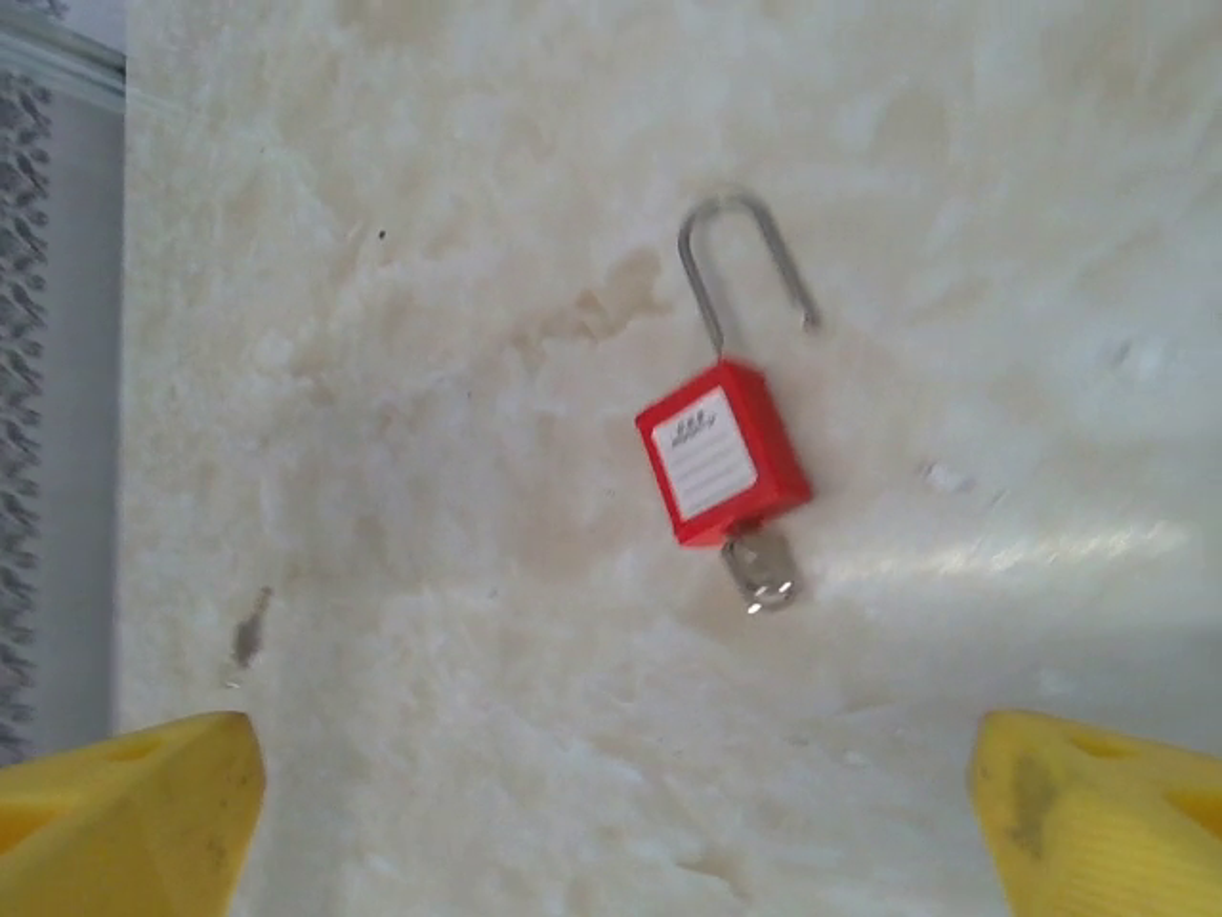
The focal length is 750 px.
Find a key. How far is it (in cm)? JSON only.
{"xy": [764, 566], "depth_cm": 22.7}
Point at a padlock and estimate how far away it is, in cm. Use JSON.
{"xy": [724, 457], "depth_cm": 21.5}
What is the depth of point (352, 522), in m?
0.372
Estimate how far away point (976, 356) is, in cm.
19.3
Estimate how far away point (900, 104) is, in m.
0.209
